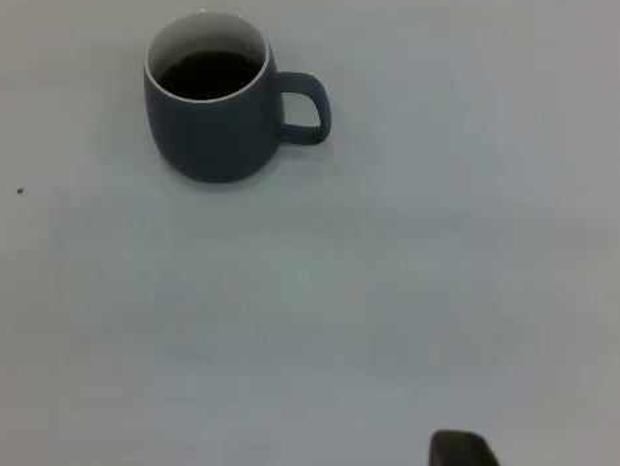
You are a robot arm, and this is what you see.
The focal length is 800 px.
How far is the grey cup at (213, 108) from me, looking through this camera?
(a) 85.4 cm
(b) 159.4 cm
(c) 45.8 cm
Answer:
(c)
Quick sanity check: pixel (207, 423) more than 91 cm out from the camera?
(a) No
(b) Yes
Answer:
(a)
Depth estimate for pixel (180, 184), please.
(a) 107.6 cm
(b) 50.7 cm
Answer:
(b)
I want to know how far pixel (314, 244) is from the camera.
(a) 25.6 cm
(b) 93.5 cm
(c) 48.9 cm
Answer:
(c)
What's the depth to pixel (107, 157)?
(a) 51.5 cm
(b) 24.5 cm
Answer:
(a)
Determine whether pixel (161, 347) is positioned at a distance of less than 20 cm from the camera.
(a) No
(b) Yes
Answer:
(a)
